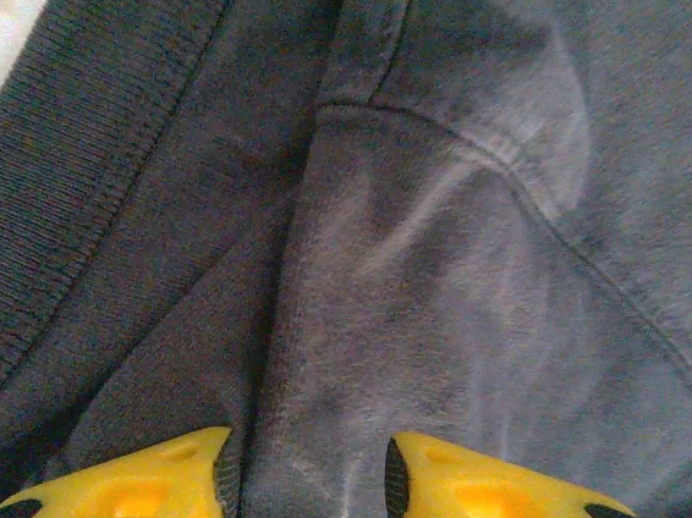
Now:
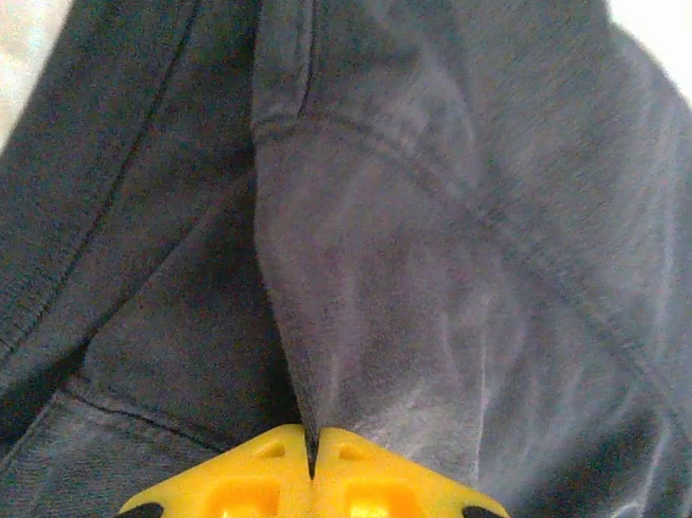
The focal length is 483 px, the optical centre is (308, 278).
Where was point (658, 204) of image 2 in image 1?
out of view
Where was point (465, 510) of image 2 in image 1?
on the gripper
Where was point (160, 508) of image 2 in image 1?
on the gripper
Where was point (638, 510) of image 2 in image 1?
out of view
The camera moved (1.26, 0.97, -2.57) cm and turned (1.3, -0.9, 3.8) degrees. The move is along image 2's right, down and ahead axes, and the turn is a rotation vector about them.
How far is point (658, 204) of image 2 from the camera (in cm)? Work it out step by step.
In image 1: out of view, so can't triangulate
Depth ≈ 17.3 cm
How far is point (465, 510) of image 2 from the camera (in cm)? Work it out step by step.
In image 1: it moves with the camera, so can't triangulate
Depth ≈ 6.3 cm
